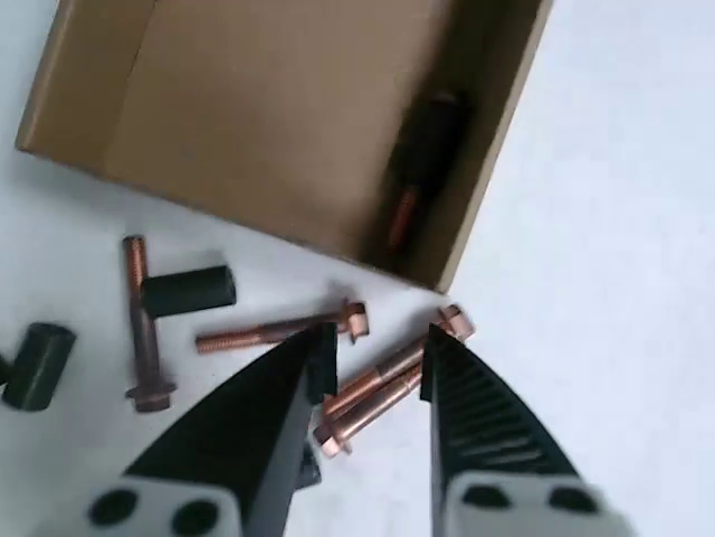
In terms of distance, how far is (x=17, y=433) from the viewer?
0.214m

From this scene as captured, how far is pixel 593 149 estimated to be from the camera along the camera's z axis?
0.225 metres

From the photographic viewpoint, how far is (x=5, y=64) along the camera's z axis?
0.207 meters

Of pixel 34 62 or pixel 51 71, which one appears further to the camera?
pixel 34 62

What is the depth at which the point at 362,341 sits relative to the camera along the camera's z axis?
0.728 feet

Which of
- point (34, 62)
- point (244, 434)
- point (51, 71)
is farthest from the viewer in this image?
point (34, 62)

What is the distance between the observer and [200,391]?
0.219 m

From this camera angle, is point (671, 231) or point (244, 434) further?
point (671, 231)

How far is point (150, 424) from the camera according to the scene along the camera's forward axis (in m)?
0.218

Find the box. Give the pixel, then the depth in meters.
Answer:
[247,101], 0.212 meters

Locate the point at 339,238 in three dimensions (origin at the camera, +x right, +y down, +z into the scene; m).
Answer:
(-0.013, -0.013, 0.216)

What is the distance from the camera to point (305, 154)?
0.214 meters

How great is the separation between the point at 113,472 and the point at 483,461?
0.638ft

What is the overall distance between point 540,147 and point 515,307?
72 mm

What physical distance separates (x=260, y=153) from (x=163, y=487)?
0.160m

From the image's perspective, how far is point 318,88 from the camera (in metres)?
0.214

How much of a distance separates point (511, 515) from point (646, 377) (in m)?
0.192

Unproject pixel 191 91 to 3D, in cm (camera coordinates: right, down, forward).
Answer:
(-7.3, -7.4, 21.0)
